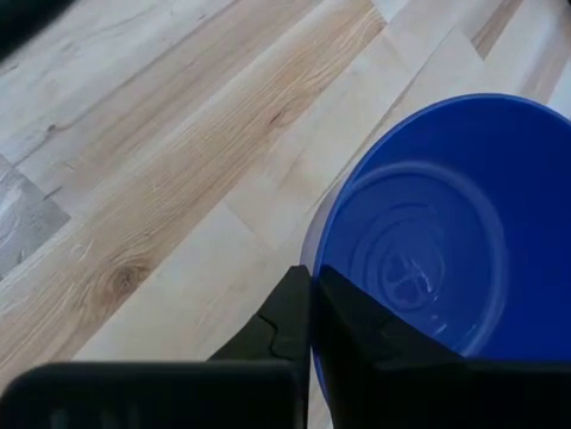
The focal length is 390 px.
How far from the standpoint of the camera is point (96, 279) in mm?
177

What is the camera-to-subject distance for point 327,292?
3.43 inches

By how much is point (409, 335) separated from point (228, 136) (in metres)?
0.18

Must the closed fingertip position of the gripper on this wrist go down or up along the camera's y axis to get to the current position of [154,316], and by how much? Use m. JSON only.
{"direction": "down", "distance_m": 0.030}

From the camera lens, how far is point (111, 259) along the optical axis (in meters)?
0.18

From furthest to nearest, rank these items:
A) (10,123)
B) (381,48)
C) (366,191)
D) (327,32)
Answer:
(381,48)
(327,32)
(10,123)
(366,191)

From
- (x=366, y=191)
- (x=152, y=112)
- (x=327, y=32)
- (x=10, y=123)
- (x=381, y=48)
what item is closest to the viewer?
(x=366, y=191)

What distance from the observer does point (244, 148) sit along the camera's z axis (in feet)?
0.74

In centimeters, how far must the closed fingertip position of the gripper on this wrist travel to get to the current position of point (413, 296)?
6.5

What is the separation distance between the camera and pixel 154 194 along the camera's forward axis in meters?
0.20

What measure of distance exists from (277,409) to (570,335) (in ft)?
0.48

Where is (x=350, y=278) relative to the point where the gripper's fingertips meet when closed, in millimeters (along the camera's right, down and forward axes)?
(16, 4, 38)

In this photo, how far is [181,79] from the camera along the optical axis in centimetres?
21.3

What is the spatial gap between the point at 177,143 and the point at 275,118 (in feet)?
0.21

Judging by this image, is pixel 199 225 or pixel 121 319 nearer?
pixel 121 319

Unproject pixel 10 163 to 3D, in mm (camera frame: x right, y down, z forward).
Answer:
(-122, -22, 167)

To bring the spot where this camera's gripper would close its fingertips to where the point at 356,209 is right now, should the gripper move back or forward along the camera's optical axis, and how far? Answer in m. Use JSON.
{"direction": "forward", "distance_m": 0.038}

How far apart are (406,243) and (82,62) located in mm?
176

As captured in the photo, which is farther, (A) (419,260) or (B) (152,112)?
(B) (152,112)

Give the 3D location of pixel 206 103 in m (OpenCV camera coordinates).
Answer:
(-0.045, -0.063, 0.218)

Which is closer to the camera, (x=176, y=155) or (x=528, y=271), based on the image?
(x=528, y=271)

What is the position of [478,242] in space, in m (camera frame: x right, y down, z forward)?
(0.081, 0.012, 0.162)

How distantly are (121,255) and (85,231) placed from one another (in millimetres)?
20

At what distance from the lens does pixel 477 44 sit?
36.4 cm

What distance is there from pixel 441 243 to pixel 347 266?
4.3 centimetres

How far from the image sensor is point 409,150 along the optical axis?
149 mm

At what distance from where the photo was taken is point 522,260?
0.511ft
